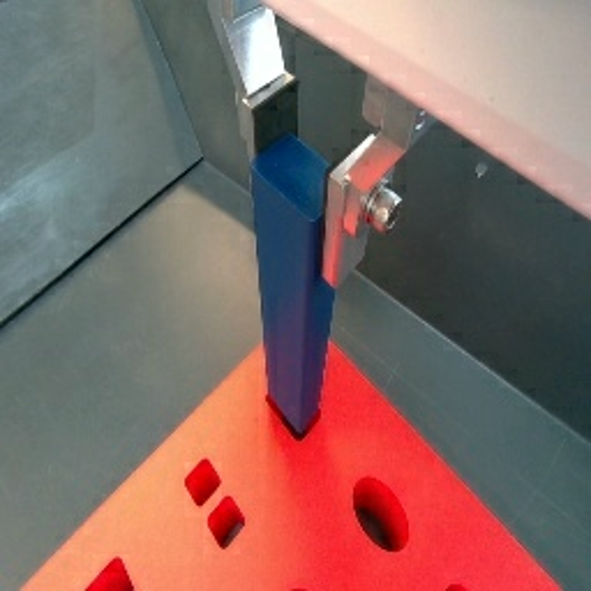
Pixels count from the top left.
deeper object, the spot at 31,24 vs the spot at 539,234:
The spot at 31,24.
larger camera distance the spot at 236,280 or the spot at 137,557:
The spot at 236,280.
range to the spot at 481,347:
31.6 centimeters.
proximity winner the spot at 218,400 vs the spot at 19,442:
The spot at 218,400.
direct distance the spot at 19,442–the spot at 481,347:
40.0 centimeters.
